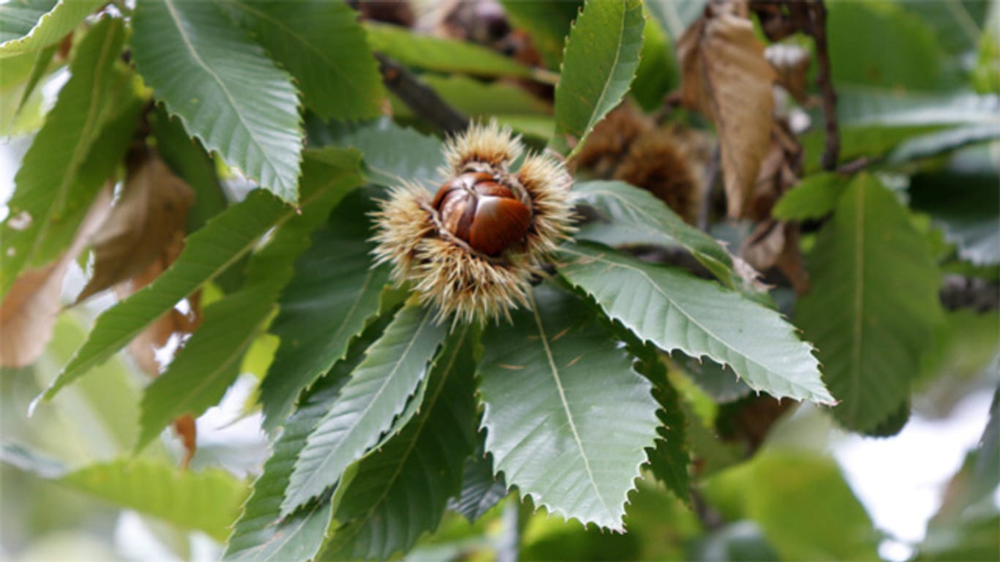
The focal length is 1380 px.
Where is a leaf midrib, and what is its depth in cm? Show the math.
Position in the image: (683, 310)
Opposite edges: (563, 248), (811, 394)
Size in pixels = sqrt((811 - 563)^2 + (394 - 248)^2) = 288 px
Real size: about 9.0 cm
Depth = focal length * real size / size in pixels = 1380 * 9.0 / 288 = 43.1 cm
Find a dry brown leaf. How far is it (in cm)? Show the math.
Position in the image: (138, 222)
Opposite edges: (82, 300), (168, 168)
Size in pixels = sqrt((168 - 82)^2 + (300 - 168)^2) = 158 px
Real size: about 6.3 cm
Depth = focal length * real size / size in pixels = 1380 * 6.3 / 158 = 55.0 cm
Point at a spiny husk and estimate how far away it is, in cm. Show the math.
Position in the image: (455, 258)
Opposite edges: (415, 286), (555, 160)
Size in pixels = sqrt((555 - 415)^2 + (286 - 160)^2) = 188 px
Real size: about 6.3 cm
Depth = focal length * real size / size in pixels = 1380 * 6.3 / 188 = 46.2 cm
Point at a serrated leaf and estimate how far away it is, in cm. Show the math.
Position in the image: (186, 275)
Opposite edges: (42, 395), (339, 164)
Size in pixels = sqrt((339 - 42)^2 + (395 - 164)^2) = 376 px
Real size: about 13.1 cm
Depth = focal length * real size / size in pixels = 1380 * 13.1 / 376 = 48.1 cm
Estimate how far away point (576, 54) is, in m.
0.455
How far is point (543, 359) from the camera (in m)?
0.444
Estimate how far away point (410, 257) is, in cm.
46.3
